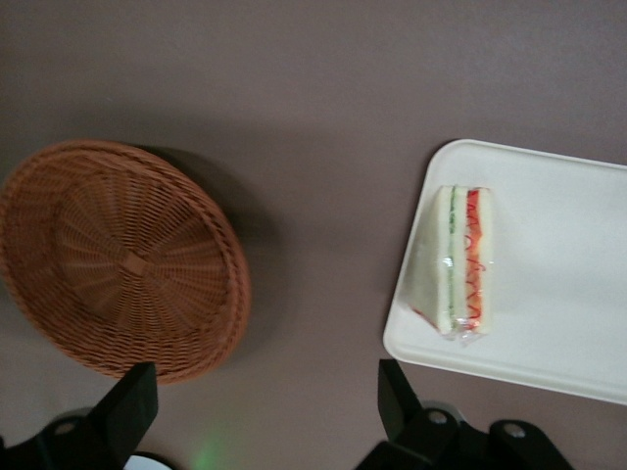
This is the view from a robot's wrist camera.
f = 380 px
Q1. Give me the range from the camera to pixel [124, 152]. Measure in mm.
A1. Looks like 355 mm.

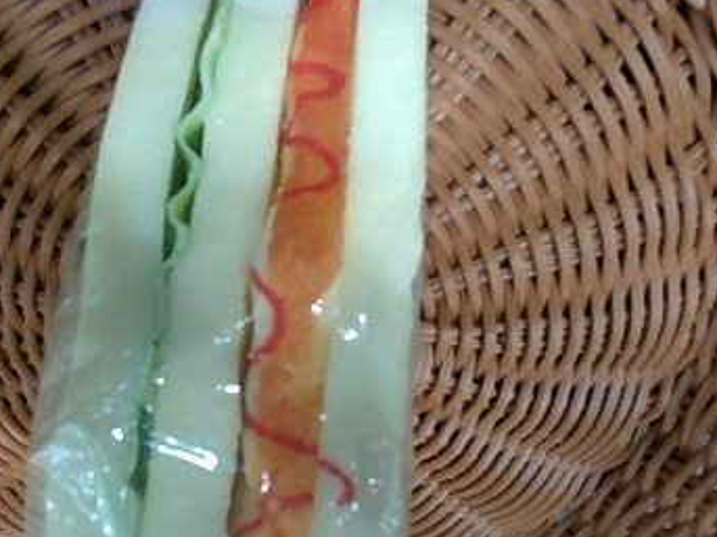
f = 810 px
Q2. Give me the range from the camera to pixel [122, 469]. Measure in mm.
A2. Looks like 111 mm.

